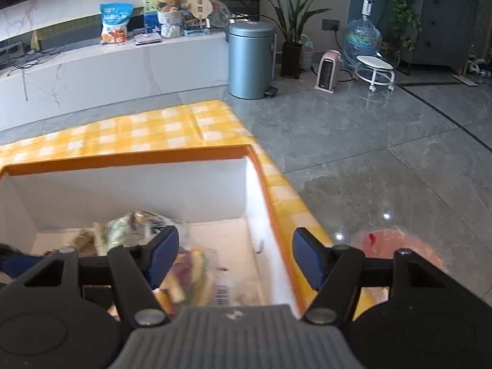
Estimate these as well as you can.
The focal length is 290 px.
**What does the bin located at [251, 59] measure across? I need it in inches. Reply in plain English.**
Width-wise, the bin located at [251, 59] comes in at 9.4 inches.

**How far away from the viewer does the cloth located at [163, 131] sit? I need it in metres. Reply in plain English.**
The camera is separated from the cloth located at [163, 131] by 0.515 metres.

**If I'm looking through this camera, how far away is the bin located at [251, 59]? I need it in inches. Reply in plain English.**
In camera coordinates, the bin located at [251, 59] has a depth of 55.4 inches.

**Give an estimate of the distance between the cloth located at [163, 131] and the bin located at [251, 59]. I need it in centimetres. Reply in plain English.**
Going straight from the cloth located at [163, 131] to the bin located at [251, 59] covers 102.7 centimetres.

